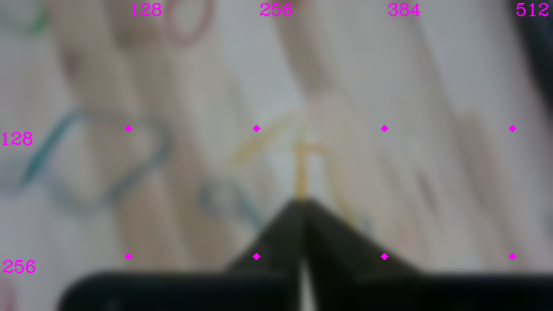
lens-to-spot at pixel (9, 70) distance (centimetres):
23.4
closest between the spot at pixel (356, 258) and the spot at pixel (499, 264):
spot at pixel (356, 258)
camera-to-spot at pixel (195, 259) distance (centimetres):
24.2
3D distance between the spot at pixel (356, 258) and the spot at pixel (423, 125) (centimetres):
24.4
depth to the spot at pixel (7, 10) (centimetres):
23.7
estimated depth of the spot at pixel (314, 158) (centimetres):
26.0
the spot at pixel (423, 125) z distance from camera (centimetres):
27.5
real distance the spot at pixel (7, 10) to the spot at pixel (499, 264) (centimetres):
46.6
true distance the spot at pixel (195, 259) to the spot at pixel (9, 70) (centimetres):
20.7
